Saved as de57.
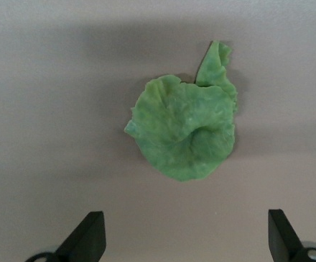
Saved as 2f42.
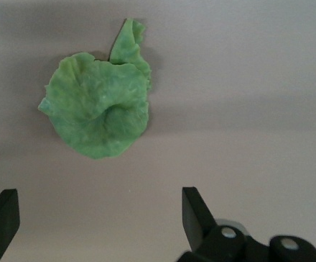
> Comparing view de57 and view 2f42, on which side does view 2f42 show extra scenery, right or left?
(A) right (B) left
A
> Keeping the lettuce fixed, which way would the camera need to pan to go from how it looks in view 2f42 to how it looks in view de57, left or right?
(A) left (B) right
A
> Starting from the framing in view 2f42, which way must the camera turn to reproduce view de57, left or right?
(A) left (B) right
A
